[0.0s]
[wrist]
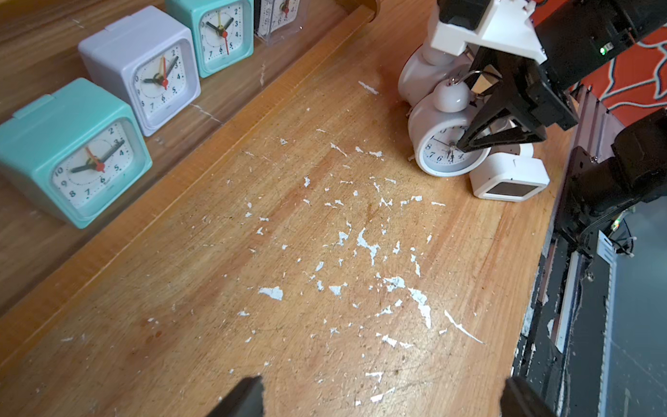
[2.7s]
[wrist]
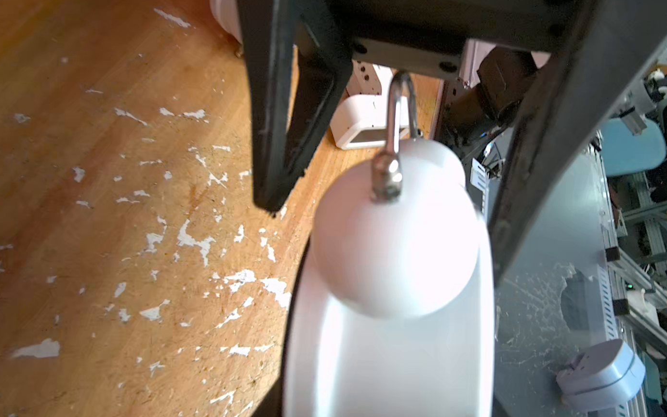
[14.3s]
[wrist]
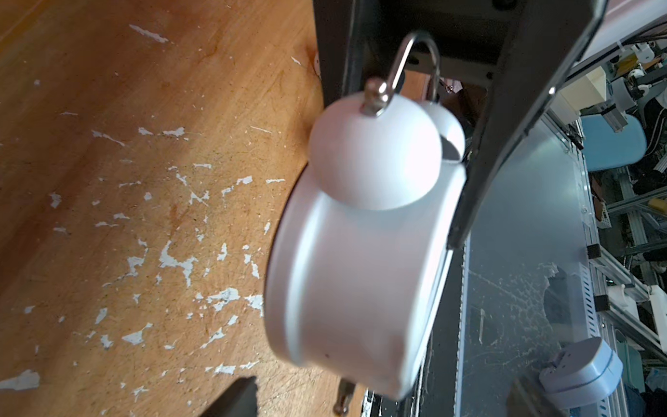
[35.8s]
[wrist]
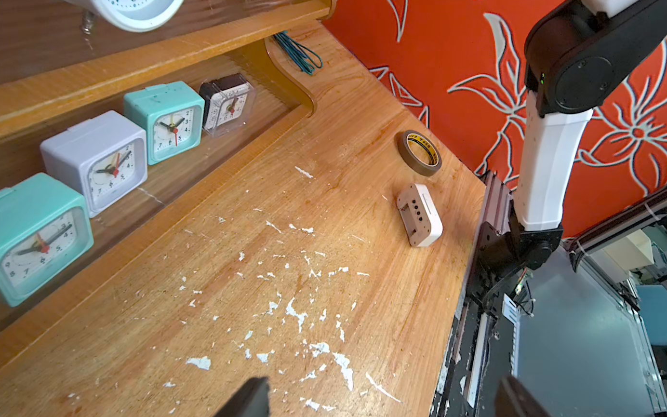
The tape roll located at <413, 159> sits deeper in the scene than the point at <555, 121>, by 27 centimeters.
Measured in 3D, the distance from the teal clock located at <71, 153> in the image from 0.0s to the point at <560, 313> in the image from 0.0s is 46 centimeters.
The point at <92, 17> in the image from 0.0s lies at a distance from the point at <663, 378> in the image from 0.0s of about 73 centimeters.
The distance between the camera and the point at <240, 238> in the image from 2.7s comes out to 28 centimeters.
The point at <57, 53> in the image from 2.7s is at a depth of 26 centimeters.
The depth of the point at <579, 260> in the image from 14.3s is 60 centimeters.
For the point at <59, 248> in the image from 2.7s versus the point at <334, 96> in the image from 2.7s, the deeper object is the point at <59, 248> in the image from 2.7s.
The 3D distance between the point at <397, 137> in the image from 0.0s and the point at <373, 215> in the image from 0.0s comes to 11 centimeters.
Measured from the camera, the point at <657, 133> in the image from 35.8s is 58 centimeters away.
